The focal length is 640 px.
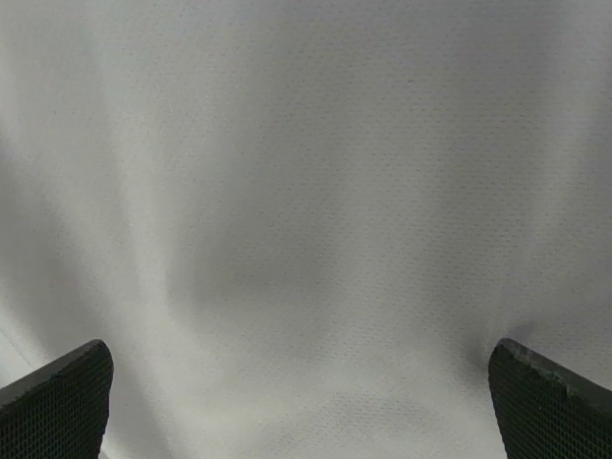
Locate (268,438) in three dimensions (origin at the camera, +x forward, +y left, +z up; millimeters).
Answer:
(181, 11, -61)

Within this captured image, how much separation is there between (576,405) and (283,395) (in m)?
0.09

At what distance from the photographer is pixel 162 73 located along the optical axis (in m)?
0.14

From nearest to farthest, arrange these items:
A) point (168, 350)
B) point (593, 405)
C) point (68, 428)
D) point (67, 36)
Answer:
1. point (593, 405)
2. point (68, 428)
3. point (67, 36)
4. point (168, 350)

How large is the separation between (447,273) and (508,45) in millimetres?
50

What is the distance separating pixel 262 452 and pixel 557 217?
0.357ft

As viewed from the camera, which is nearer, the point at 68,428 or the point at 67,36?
the point at 68,428

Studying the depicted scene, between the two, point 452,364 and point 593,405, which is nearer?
point 593,405

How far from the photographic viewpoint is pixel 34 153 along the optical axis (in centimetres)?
15.8

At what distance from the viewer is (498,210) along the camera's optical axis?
13.4 cm

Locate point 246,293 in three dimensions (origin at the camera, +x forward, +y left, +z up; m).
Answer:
(0.160, 0.015, -0.016)

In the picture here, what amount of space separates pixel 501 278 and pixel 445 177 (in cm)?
2.7

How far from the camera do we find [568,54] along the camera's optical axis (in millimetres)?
118

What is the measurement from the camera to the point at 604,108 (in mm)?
120

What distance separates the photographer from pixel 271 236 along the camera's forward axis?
15.1cm

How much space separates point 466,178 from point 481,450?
0.08 meters

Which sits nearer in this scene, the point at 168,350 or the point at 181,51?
the point at 181,51

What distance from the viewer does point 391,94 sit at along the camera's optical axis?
0.13m

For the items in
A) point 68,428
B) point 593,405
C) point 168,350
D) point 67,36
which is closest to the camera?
point 593,405

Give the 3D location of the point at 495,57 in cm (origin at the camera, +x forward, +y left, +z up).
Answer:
(12.1, -3.6, 3.2)

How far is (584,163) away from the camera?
0.12m

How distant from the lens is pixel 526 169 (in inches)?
5.06

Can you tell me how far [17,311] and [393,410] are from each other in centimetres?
11.3
